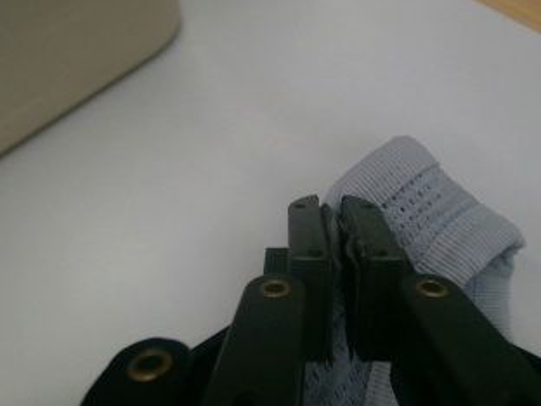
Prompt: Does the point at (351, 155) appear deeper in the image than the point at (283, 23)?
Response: nope

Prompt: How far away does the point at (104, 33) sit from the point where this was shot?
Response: 145 mm

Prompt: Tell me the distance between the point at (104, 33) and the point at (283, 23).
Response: 79 mm

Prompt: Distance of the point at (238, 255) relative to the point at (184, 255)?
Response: 19 mm

